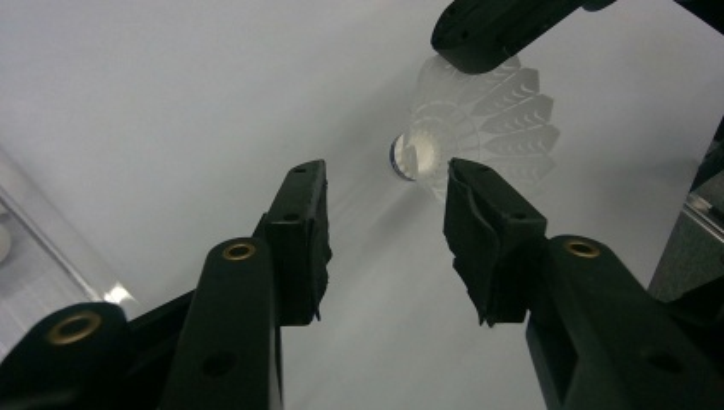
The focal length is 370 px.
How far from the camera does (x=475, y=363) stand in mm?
199

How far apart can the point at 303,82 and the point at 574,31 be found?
0.26 metres

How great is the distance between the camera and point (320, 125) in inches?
9.72

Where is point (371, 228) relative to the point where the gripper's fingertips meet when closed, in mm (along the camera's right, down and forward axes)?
(1, 18, 114)

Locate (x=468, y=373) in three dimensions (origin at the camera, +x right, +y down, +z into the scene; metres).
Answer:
(0.057, 0.089, 0.197)

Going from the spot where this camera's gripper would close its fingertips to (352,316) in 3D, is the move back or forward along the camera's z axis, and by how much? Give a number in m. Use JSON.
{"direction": "forward", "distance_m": 0.090}

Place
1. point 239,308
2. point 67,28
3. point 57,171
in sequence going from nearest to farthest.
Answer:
point 239,308 < point 57,171 < point 67,28

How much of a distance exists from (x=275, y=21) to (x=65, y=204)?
0.19 m

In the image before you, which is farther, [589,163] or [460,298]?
[589,163]

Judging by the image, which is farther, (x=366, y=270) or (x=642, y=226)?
(x=642, y=226)

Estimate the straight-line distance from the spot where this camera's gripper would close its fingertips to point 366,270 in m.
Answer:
0.11

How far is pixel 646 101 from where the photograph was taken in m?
0.32

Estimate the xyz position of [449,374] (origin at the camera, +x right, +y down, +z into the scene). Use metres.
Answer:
(0.046, 0.089, 0.194)

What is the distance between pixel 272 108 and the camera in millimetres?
246

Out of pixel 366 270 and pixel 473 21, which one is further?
pixel 366 270

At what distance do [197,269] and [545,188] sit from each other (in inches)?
8.98

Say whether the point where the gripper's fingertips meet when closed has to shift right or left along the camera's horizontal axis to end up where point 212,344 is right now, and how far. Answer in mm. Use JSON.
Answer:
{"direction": "left", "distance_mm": 27}

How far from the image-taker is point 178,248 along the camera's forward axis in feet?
0.65

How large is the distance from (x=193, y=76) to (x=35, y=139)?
0.10 metres

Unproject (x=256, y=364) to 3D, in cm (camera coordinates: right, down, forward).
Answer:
(-1.5, 2.2, 5.1)

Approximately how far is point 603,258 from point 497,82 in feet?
0.32

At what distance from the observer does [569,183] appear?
0.865 feet

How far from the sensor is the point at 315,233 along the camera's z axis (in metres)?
0.09

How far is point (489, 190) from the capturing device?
9.2 centimetres

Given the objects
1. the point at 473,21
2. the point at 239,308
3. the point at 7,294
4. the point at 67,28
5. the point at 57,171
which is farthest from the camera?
the point at 67,28

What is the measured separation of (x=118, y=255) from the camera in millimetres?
190
